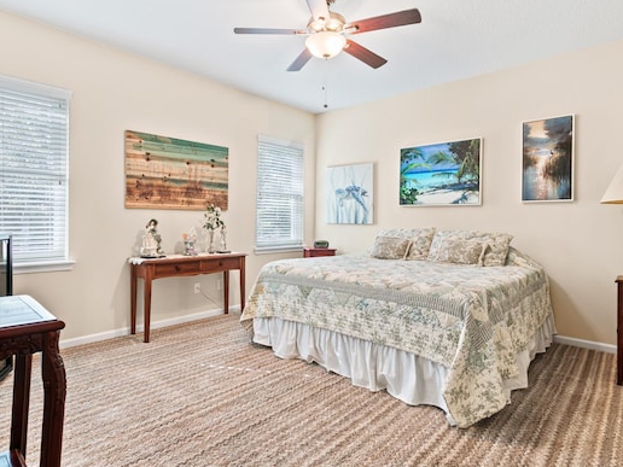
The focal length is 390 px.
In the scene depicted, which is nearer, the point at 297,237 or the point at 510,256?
the point at 510,256

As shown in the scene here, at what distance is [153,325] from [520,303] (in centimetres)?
336

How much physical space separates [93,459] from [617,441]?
265 centimetres

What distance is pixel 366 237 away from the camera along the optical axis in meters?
5.26

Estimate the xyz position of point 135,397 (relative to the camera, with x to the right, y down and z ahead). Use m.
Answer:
(-1.13, 1.05, 2.52)

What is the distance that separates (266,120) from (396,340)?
3.50 m

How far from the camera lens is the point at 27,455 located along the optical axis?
1888mm

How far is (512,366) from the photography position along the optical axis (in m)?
2.45

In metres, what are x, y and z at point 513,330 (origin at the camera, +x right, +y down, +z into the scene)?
(1.35, 0.64, 2.70)

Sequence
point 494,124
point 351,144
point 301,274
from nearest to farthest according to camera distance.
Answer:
1. point 301,274
2. point 494,124
3. point 351,144

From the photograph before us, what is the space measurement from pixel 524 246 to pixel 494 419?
2.17 metres

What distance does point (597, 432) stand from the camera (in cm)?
222

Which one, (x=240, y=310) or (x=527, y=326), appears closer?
(x=527, y=326)

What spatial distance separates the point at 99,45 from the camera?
3.49 metres

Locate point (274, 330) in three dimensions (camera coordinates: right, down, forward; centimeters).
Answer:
(-32, 84, 344)

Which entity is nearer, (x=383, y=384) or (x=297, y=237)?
(x=383, y=384)

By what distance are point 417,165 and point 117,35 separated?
3382 millimetres

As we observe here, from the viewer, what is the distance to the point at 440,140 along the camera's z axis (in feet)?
15.0

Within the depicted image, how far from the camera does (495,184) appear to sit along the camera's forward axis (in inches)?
164

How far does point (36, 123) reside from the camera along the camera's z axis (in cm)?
317

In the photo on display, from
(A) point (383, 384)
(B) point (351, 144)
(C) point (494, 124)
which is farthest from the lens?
(B) point (351, 144)

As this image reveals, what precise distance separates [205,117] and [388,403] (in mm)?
3466

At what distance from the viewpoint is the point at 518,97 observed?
3.99m
